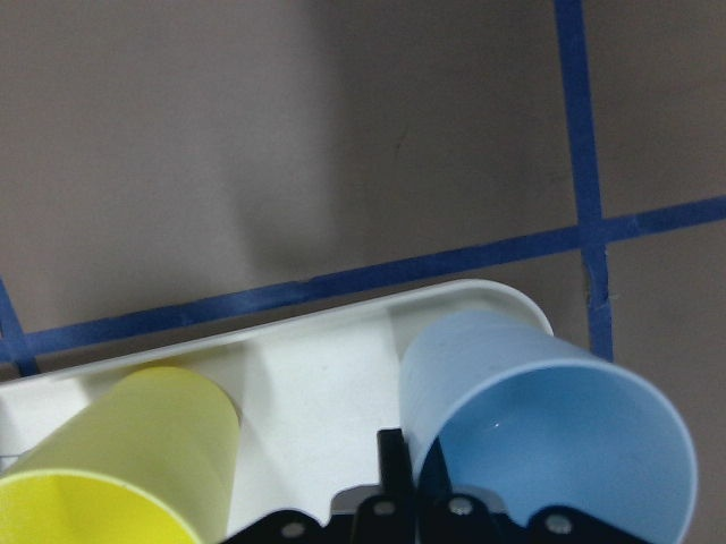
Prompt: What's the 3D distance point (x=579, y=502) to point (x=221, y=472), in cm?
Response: 12

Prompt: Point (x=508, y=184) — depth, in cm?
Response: 21

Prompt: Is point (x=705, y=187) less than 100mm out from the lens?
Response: No

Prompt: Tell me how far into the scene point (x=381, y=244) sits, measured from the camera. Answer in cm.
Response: 21

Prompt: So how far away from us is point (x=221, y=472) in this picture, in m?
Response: 0.18

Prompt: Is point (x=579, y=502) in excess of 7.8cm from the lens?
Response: Yes

